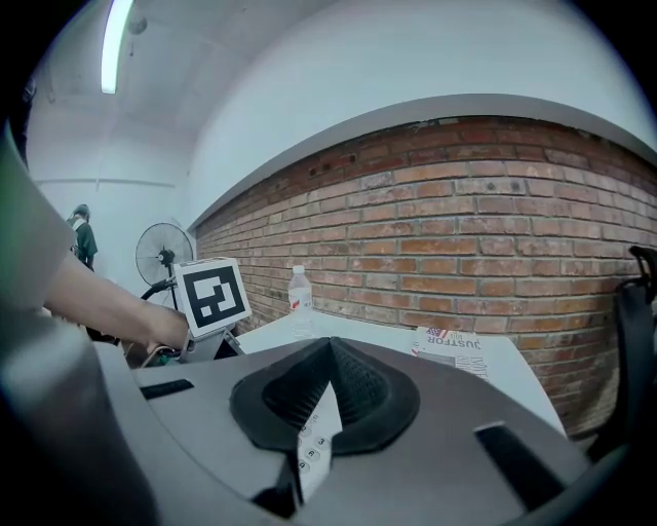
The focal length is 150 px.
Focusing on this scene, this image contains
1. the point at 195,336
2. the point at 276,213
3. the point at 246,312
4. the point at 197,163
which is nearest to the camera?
the point at 195,336

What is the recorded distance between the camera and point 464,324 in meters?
0.373

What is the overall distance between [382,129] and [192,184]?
2.347m

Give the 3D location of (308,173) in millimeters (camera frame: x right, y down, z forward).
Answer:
(-99, -409, 651)

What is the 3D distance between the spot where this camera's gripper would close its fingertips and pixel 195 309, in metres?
0.112

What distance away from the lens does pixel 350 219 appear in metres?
0.561

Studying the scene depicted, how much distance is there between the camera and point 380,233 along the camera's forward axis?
0.506 meters

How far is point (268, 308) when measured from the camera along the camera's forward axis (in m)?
0.890

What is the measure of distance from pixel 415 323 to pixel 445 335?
0.118 m

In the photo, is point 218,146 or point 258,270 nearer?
point 258,270

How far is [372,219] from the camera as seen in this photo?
517mm

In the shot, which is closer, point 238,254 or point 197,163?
point 238,254

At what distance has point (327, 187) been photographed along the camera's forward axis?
1.978ft

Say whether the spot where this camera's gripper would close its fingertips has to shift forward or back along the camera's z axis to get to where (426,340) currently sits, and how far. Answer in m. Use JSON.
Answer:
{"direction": "forward", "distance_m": 0.235}

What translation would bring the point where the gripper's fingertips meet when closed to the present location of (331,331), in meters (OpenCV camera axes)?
(0.010, 0.182, 0.397)

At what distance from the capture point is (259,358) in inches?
3.02

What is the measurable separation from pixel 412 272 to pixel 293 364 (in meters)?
0.477

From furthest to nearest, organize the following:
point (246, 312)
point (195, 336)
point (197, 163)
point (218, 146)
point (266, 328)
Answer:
point (197, 163)
point (218, 146)
point (266, 328)
point (246, 312)
point (195, 336)

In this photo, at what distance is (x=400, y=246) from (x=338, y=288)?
0.934ft

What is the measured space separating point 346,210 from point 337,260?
19.7 cm

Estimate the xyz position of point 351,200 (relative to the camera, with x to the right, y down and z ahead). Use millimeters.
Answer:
(80, -228, 551)

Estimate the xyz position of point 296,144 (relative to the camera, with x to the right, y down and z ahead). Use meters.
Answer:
(-0.127, -0.444, 0.496)

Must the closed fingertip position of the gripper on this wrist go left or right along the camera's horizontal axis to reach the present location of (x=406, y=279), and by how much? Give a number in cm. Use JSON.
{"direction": "right", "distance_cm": 25.2}

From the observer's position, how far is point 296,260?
2.385 feet

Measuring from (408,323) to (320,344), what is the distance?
19.03 inches

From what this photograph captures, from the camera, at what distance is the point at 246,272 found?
1003mm
